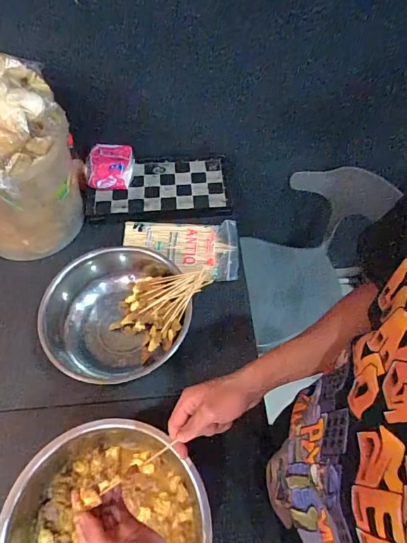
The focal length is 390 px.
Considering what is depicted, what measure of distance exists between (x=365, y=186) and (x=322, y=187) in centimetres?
13.7

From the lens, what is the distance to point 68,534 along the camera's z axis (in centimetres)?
61.9

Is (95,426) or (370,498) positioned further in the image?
(95,426)

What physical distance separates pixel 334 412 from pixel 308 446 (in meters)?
0.04

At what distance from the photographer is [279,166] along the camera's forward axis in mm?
1086

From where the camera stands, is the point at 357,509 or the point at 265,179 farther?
the point at 265,179

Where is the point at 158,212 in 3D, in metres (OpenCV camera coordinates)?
(-0.107, -0.141, 0.941)

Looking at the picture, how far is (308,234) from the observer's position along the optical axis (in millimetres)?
1302

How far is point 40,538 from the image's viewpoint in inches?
24.05

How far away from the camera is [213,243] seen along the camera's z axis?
90.2 cm

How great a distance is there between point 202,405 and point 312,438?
13.3 centimetres

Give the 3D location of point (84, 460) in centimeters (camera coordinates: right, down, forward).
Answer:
(-20.4, 32.2, 66.9)

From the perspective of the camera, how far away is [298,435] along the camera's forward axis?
1.413 feet

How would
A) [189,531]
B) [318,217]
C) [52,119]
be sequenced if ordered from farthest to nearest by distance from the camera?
[318,217], [52,119], [189,531]

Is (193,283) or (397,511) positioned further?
(193,283)

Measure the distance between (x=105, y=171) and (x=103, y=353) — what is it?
0.45 m

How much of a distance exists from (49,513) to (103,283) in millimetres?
421

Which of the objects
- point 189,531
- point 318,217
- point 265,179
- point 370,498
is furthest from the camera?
point 318,217

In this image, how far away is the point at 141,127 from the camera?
916mm

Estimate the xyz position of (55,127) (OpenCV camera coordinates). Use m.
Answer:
(-0.274, -0.267, 0.728)

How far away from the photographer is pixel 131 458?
67.4cm

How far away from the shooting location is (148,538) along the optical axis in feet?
1.45

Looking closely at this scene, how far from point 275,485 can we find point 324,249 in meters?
0.94
